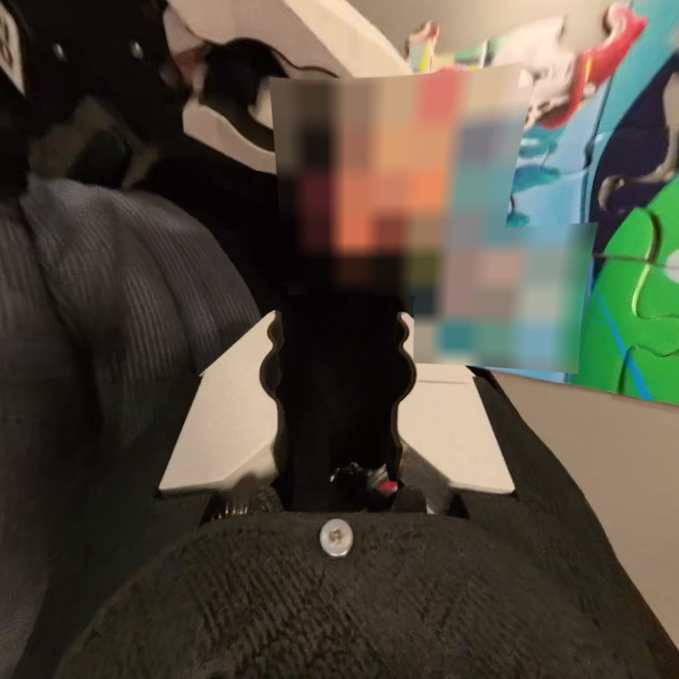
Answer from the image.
further back: the surface at 14,359 or the surface at 626,446 = The surface at 14,359.
farther from lens, the surface at 620,485 or the surface at 101,476 = The surface at 101,476.
distant one of the surface at 140,347, the surface at 40,518 = The surface at 140,347.
depth of the surface at 43,247 = 14.9 cm.
straight-line distance the surface at 40,518 to the surface at 101,476 = 2.3 cm.
